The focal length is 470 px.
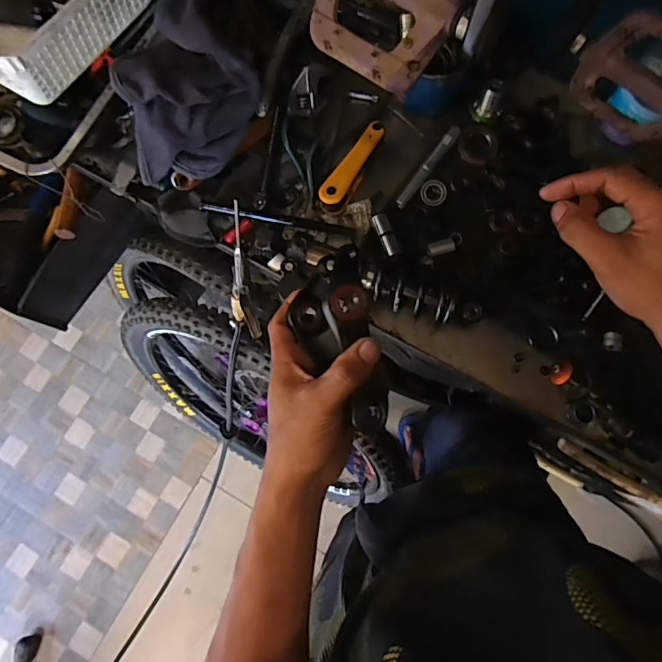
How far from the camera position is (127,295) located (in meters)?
1.154

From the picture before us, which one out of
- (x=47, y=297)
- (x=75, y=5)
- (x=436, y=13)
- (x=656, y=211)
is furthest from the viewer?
(x=47, y=297)

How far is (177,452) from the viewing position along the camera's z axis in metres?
1.394

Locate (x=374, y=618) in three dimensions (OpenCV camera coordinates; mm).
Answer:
(33, 203, 356)

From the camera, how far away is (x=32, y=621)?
1369 millimetres

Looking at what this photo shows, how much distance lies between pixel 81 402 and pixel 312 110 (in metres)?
1.203

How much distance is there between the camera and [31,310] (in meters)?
0.757

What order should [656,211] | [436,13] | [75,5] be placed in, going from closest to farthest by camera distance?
[436,13] → [656,211] → [75,5]

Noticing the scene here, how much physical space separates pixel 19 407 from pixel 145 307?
826 millimetres

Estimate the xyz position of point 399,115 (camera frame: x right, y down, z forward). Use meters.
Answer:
(0.092, -0.286, 0.589)

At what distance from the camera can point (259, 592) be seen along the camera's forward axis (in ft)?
1.152

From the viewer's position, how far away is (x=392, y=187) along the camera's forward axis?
1.905 feet

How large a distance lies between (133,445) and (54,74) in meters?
1.132

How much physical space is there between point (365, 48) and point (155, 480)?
4.445 feet

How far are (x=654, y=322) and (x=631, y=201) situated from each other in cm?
8.7

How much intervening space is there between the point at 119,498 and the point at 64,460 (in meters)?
0.191

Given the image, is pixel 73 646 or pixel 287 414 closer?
pixel 287 414

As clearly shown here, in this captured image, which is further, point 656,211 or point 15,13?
point 15,13

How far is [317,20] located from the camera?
0.944 ft

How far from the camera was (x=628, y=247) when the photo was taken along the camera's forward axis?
0.990ft

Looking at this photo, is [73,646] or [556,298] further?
[73,646]

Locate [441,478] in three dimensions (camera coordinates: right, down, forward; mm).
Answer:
(130, 169, 556)

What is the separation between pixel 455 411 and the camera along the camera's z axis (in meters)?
0.751
